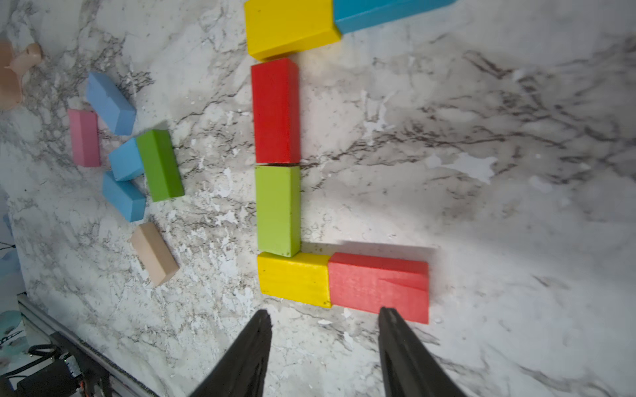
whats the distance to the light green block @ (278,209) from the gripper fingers around 8.0 cm
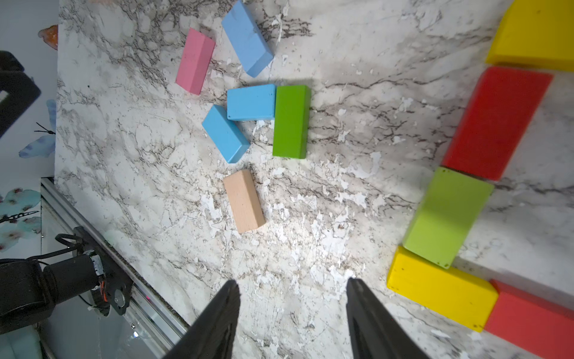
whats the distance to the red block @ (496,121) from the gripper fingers around 15.5 cm
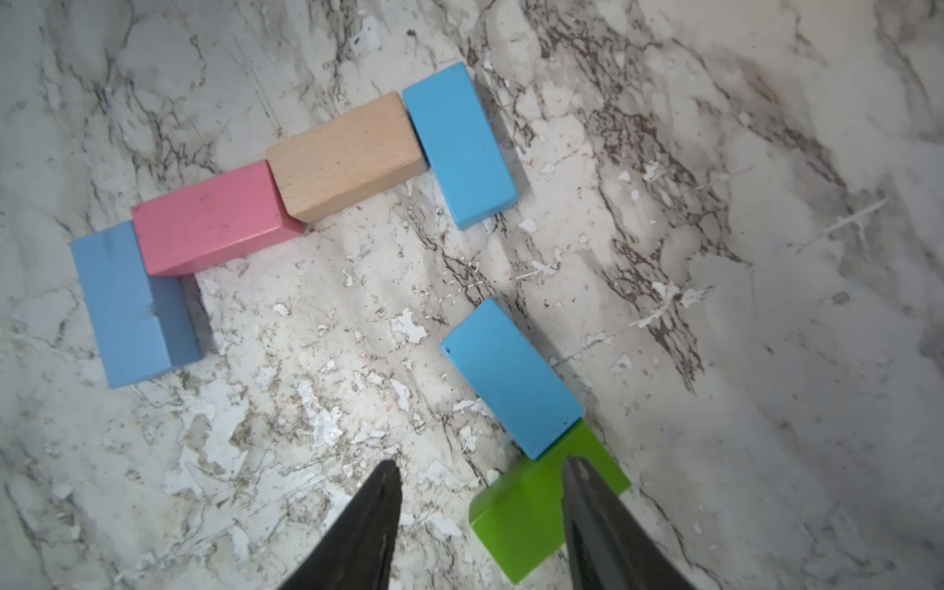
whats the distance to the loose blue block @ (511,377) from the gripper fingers around 4.5 cm
